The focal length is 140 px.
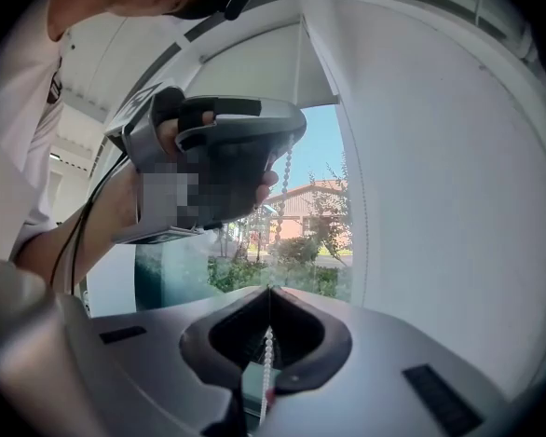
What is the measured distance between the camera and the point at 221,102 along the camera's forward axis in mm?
97

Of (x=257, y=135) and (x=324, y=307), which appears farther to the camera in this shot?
(x=257, y=135)

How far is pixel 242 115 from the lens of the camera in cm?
10.0

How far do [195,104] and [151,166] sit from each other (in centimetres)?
6.8

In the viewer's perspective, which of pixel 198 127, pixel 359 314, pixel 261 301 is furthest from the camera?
pixel 198 127

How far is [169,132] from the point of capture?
3.90 inches

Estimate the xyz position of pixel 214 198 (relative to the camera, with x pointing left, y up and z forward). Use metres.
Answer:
(0.055, 0.019, 0.127)

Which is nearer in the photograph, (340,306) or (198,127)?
(340,306)

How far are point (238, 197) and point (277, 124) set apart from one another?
0.249 feet

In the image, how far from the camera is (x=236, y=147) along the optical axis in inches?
4.71

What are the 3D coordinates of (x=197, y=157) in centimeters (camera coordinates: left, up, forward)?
(7.0, 5.6, 11.4)

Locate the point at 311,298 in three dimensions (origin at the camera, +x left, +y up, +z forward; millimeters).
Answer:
(-20, -41, 65)

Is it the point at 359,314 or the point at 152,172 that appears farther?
the point at 152,172

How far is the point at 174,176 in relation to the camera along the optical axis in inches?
4.17

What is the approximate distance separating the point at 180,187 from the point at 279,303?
0.118 metres

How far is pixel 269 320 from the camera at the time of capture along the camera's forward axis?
0.253 feet

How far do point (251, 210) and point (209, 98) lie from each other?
0.374ft

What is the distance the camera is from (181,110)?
3.84 inches

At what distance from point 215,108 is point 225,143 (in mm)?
32

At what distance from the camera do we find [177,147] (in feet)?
0.341

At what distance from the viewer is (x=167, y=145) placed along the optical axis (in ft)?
0.332

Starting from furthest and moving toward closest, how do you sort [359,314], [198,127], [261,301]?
[198,127] > [261,301] > [359,314]

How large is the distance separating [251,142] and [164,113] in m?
0.095
